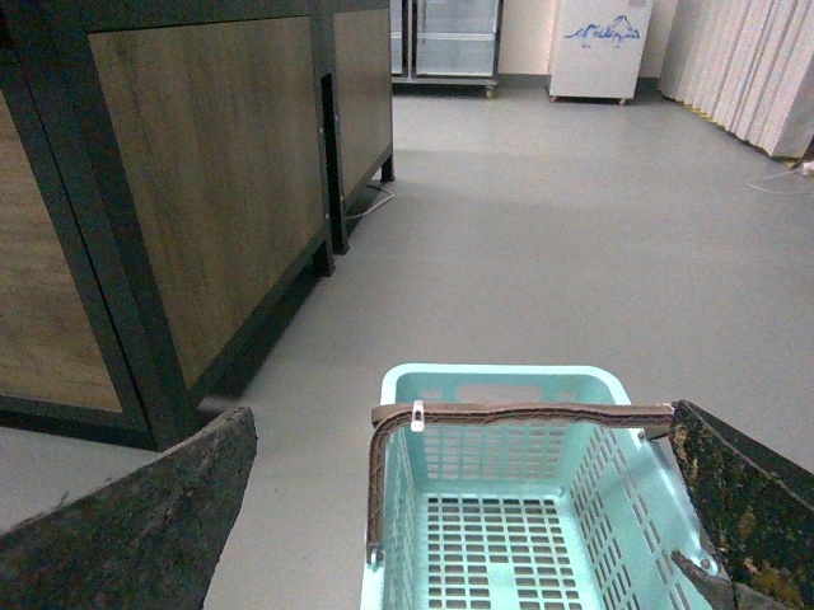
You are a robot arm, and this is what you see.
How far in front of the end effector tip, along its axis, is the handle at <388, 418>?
~227 millimetres
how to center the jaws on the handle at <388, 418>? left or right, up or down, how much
Left 23 millimetres and down 204 millimetres
